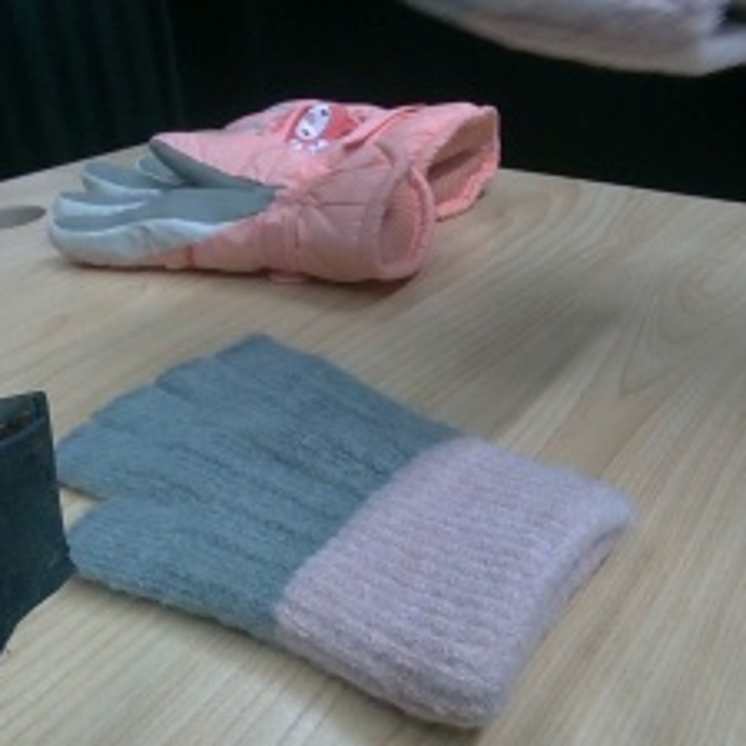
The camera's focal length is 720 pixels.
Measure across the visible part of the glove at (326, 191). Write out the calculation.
Physical size ≈ 22.0 cm
Edges: (88, 186), (476, 195)
Apparent size = √((476 − 88)² + (195 − 186)²) = 388 px
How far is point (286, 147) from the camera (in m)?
0.379
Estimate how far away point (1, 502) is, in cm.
7.9
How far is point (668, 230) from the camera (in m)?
0.387
